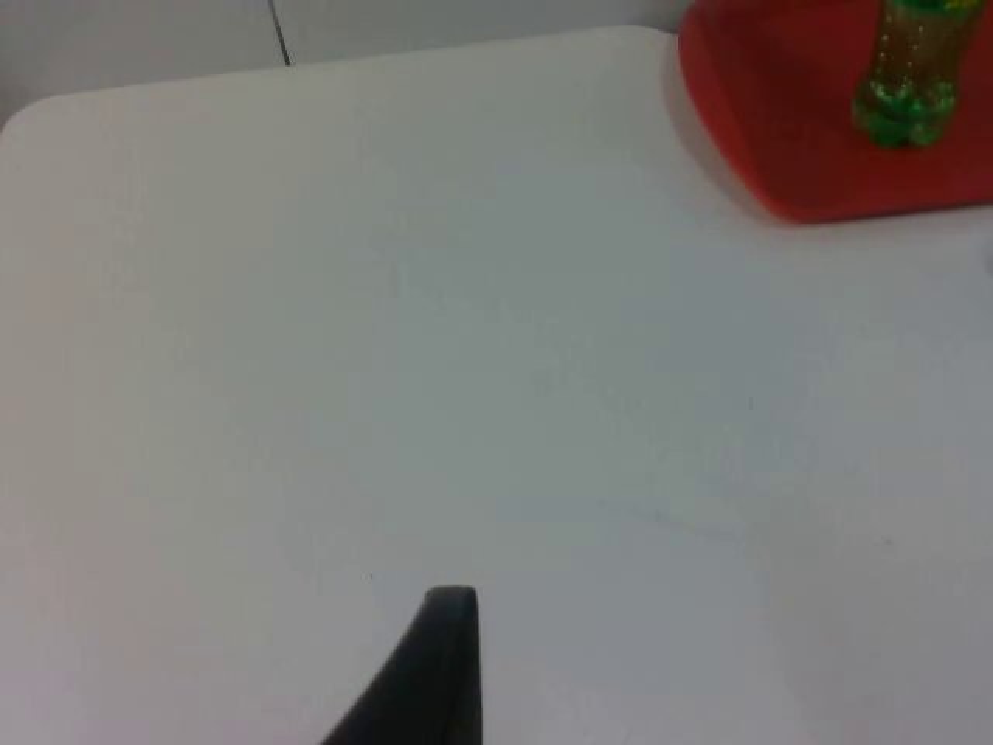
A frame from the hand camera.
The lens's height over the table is thirty-nine centimetres.
